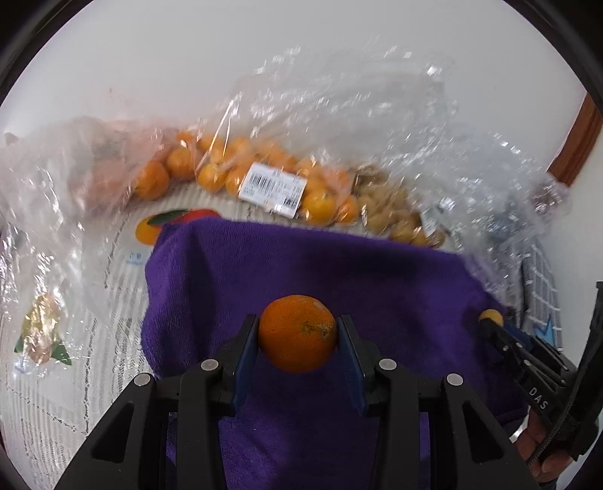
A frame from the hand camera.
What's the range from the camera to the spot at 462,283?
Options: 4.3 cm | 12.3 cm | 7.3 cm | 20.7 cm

20.7 cm

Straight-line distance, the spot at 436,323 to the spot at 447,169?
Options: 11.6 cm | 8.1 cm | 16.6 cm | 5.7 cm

16.6 cm

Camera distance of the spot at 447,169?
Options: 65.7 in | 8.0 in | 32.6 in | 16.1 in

8.0 in

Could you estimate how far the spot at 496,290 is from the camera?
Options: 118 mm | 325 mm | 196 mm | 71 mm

196 mm

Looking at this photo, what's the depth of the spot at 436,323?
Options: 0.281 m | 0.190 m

0.190 m

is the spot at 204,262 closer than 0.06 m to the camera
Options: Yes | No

No

